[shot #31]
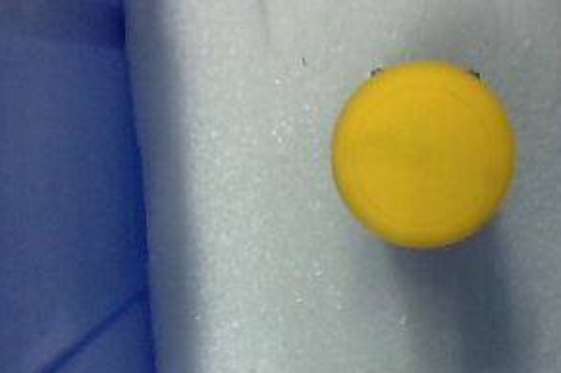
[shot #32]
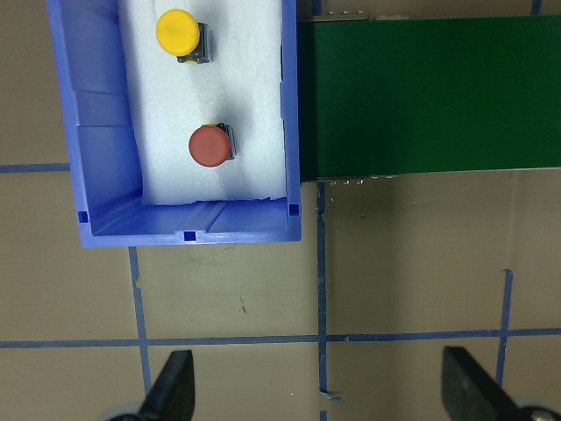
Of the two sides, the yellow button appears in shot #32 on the left.
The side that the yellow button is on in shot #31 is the right.
